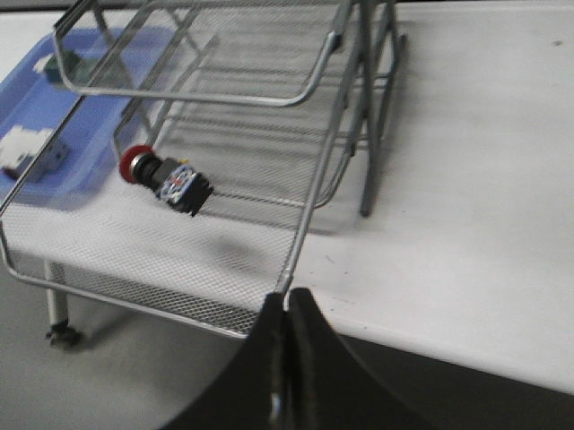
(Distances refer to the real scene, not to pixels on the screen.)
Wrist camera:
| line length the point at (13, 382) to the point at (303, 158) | 126 centimeters |
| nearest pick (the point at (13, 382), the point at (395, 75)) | The point at (395, 75) |
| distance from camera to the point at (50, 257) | 50 centimeters |
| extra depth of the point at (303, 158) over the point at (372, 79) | 10 centimeters |
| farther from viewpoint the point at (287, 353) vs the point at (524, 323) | The point at (524, 323) |
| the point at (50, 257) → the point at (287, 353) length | 49 centimeters |
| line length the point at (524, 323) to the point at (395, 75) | 30 centimeters |
